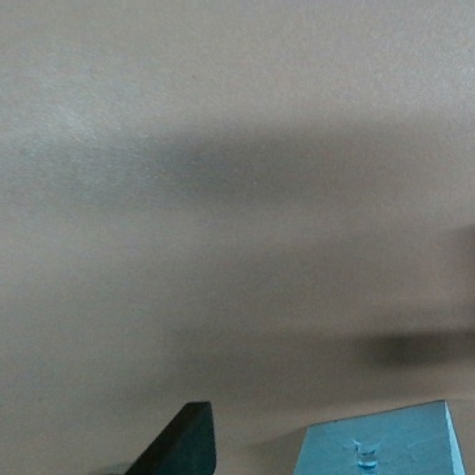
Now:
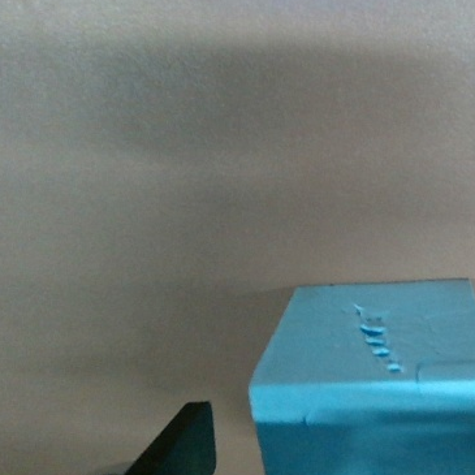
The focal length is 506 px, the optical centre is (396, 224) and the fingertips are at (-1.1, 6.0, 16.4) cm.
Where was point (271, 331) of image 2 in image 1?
out of view
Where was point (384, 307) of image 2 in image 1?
[377, 440]
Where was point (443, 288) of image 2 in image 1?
[423, 413]
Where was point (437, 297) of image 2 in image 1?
[418, 423]
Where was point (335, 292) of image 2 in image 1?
[338, 428]
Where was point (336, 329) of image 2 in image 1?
[338, 468]
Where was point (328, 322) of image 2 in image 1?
[333, 460]
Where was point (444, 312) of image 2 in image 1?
[423, 439]
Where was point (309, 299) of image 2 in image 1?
[317, 439]
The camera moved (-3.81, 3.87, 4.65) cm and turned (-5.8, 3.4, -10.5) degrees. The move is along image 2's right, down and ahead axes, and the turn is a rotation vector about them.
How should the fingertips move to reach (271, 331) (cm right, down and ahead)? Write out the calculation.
In image 1: out of view, so can't triangulate
Depth by eye ≈ 18.3 cm
Right of the camera = (x - centre x) · depth / focal length = (271 - 396) · 18.3 / 506 = -4.5 cm
Down from the camera = (y - centre y) · depth / focal length = (331 - 224) · 18.3 / 506 = 3.9 cm
From the fingertips = (right, down, depth) - fingertips = (-4.5, 3.9, 18.3) - (-1.1, 6.0, 16.4) = (-3.4, -2.1, 1.9) cm
Would closing now pinch that exact spot? no
